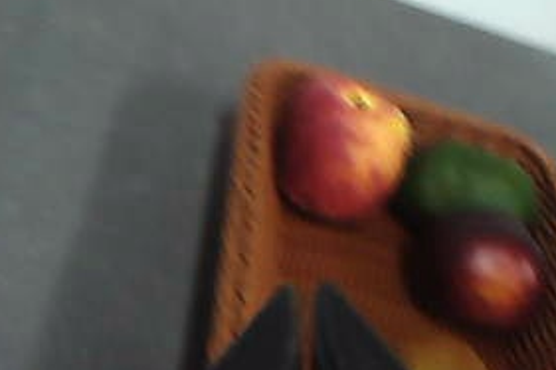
Give your best guess for how wide the red-yellow apple is. Measure in inches. Roughly is fine. -> 3 inches
Checking: how far is the dark red fruit at (487, 272) from my camera right now? Measure in inches. Roughly is fine. -> 17 inches
How far back from the lens is the red-yellow apple? Measure in inches. Roughly is fine. -> 18 inches
How far does the green fruit at (465, 181) sit from the red-yellow apple at (341, 145)? Measure in inches. Roughly is fine. -> 3 inches
depth from camera for the green fruit at (465, 181)
Measure in inches. Roughly is fine. -> 19 inches
